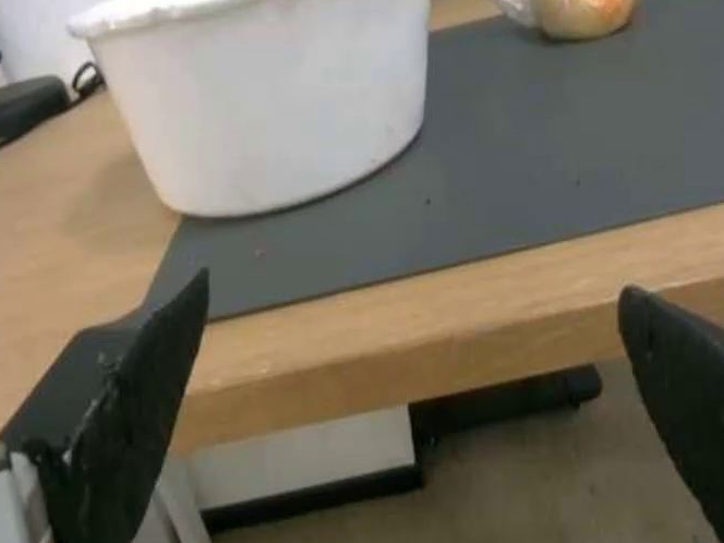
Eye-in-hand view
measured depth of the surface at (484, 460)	1.156 meters
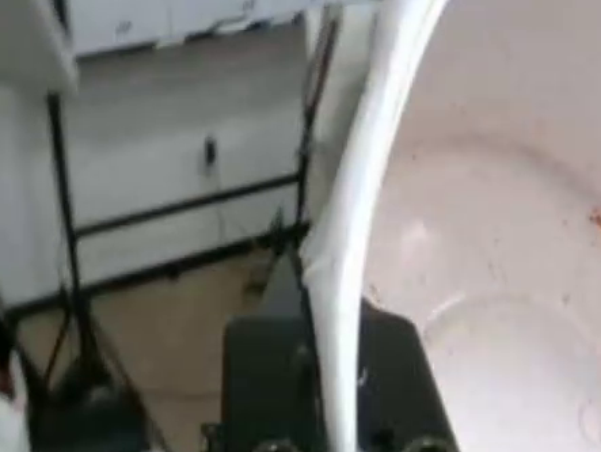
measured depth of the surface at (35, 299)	2.768 meters
